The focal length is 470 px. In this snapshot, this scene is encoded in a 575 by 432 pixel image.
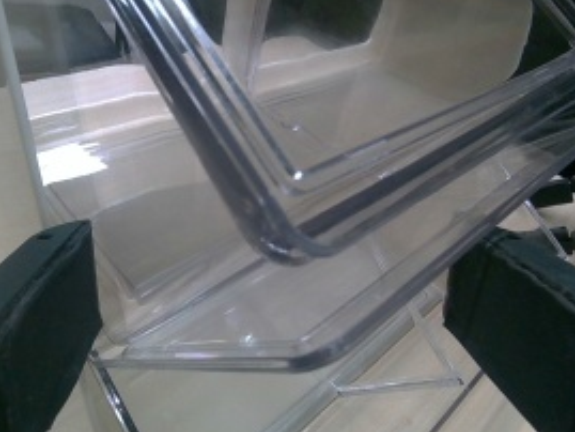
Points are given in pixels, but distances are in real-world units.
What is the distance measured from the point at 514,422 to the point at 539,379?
249mm

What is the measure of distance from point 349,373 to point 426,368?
0.171ft

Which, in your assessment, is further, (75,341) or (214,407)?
(214,407)

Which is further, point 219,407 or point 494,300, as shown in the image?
point 219,407

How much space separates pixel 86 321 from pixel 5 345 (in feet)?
0.091

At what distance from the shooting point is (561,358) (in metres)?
0.075

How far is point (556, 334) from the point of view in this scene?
0.249 feet

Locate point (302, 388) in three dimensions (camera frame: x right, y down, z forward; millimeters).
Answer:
(7, 98, 268)

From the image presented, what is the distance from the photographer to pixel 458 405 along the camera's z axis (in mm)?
288

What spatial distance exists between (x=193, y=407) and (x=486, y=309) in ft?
0.629

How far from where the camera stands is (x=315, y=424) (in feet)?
0.834

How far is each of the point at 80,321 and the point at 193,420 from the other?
0.572 ft

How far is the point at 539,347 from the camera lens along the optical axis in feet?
0.260

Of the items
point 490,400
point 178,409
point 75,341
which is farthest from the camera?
point 490,400

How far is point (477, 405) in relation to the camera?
29.2cm

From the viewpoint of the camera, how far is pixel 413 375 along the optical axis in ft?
0.971

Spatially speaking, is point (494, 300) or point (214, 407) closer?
point (494, 300)

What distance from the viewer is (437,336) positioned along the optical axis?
32.3 cm

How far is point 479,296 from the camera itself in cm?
9.2

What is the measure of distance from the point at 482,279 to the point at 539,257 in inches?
0.41

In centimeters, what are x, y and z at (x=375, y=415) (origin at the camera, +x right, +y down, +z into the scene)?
(4.8, 11.2, 26.9)

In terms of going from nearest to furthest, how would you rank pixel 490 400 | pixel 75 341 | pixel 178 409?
pixel 75 341 → pixel 178 409 → pixel 490 400

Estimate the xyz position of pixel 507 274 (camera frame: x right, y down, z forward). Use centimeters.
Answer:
(3.7, 1.0, 8.5)
